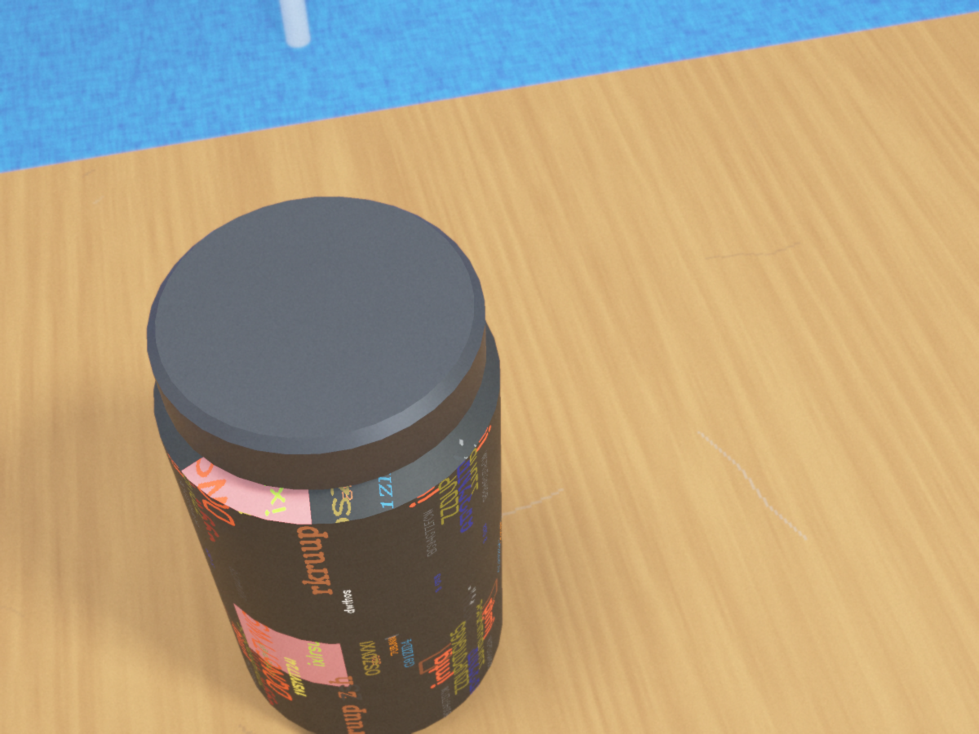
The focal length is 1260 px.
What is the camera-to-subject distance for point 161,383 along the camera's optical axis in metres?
0.221

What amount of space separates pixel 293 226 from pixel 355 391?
1.67 inches

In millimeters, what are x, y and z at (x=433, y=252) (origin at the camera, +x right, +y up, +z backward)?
(-11, 22, -238)

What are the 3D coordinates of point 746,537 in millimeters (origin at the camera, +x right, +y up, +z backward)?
(70, -47, -344)

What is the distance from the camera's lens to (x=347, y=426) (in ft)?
0.699

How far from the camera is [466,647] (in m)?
0.289

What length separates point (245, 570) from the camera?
24.7 cm

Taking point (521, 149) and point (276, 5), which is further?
point (276, 5)

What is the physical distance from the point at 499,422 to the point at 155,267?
198 mm

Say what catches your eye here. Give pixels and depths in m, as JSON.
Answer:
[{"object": "jar", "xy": [339, 456], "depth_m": 0.214}]

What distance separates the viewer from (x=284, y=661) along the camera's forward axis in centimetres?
27.6

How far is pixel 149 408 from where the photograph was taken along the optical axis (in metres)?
0.374

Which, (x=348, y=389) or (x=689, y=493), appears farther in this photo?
(x=689, y=493)

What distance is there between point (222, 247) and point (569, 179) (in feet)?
0.696

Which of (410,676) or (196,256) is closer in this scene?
(196,256)

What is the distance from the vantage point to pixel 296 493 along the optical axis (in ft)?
0.735

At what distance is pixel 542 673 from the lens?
0.320 m

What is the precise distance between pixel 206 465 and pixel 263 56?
4.342 feet
